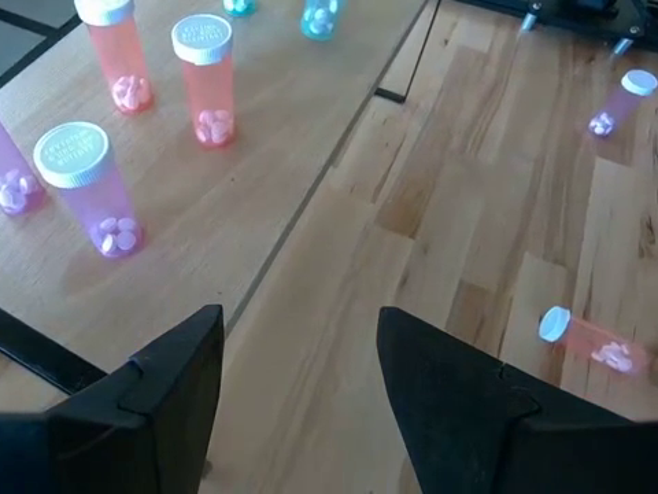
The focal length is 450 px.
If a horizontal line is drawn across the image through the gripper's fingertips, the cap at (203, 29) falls above it.
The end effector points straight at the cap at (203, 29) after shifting 39 mm left and 80 mm up.
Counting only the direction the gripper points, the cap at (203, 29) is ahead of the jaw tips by 118 mm.
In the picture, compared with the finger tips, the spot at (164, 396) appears lower.
